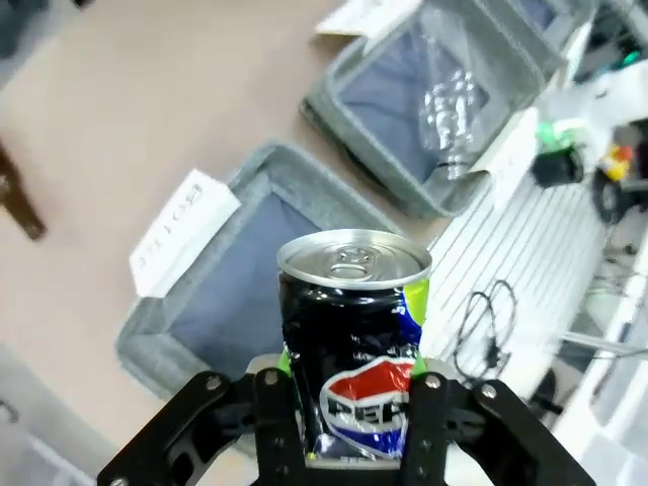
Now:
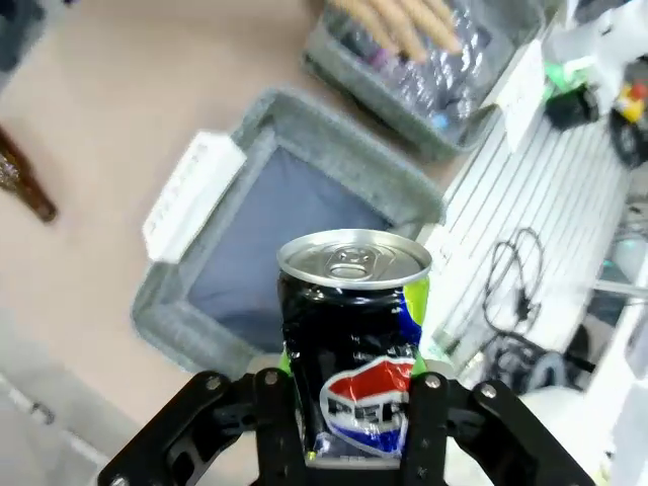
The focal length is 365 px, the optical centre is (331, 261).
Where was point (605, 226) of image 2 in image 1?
[579, 279]
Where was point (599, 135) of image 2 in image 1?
[581, 193]
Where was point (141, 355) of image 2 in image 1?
[120, 382]
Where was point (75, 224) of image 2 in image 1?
[63, 245]
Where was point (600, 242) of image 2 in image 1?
[573, 295]
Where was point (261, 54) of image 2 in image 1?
[262, 92]
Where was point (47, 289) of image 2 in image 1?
[30, 306]
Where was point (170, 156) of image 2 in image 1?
[163, 188]
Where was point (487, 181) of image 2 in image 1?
[468, 234]
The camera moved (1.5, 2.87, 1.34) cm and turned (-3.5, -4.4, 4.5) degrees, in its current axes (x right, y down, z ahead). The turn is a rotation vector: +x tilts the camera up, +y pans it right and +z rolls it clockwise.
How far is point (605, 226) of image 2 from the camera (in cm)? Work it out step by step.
In image 1: (579, 279)
Lens distortion: too large to triangulate
Depth ≈ 61.3 cm
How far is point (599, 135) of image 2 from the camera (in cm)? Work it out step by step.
In image 1: (581, 193)
Lens distortion: too large to triangulate
Depth ≈ 61.0 cm
